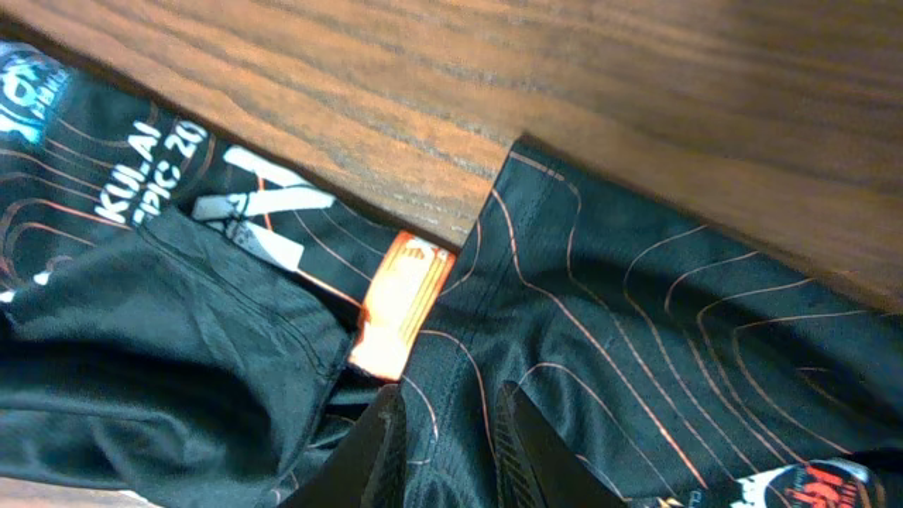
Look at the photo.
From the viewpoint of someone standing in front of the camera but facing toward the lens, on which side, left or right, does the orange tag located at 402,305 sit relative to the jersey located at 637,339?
right

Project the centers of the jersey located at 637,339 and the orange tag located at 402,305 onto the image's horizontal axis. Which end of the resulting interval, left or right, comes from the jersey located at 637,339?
right

